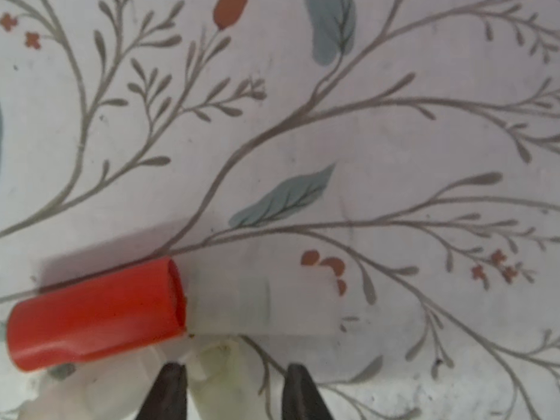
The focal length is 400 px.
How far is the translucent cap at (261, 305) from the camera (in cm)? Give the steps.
True size: about 1.5 cm
Opposite edges: (261, 273), (261, 335)
Size in pixels = 335 - 273 = 62 px
Depth = focal length * true size / size in pixels = 400 * 1.5 / 62 = 9.7 cm
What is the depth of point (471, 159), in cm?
10.4
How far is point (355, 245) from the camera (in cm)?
10.5
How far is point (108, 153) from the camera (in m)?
0.10
